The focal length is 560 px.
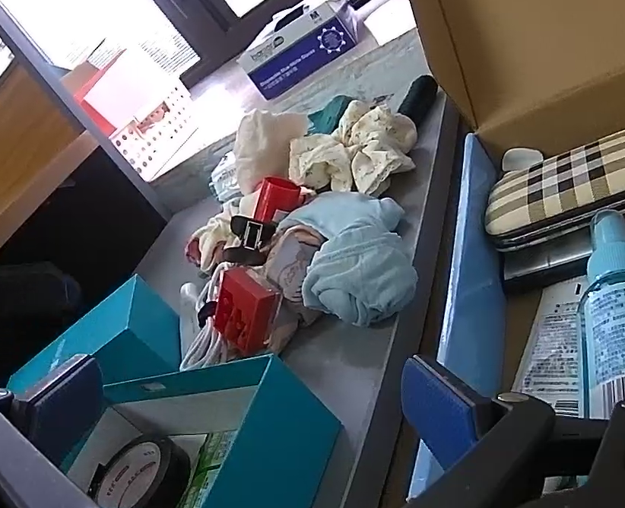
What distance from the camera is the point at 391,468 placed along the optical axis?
9.88 inches

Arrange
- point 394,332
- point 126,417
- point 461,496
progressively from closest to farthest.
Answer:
point 461,496, point 394,332, point 126,417

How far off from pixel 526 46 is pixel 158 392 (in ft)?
0.99

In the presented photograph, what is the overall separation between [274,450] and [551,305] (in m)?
0.15

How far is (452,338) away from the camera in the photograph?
22.4cm

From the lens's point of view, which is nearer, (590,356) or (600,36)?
(590,356)

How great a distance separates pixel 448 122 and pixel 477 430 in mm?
386

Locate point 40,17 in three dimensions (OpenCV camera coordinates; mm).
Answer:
(-926, -816, 1684)

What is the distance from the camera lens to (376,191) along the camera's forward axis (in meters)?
0.39

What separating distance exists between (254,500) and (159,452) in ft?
0.38

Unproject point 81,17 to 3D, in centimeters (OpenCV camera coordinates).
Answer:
(-74.8, -77.8, 165.0)

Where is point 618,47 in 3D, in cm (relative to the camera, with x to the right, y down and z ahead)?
(18.4, -11.8, 28.7)

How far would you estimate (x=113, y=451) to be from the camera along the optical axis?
0.33 metres

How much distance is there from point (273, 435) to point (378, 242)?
0.11 m

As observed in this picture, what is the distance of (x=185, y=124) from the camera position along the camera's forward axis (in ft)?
2.70

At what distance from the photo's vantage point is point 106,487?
30.0 centimetres

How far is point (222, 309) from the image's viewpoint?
1.102 ft

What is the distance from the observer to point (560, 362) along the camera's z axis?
22.8 centimetres

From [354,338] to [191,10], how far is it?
4.760 feet

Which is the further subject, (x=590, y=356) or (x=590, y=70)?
(x=590, y=70)

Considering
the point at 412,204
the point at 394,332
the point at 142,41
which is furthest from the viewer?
the point at 142,41

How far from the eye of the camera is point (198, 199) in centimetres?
71.5

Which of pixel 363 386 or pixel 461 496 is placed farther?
pixel 363 386
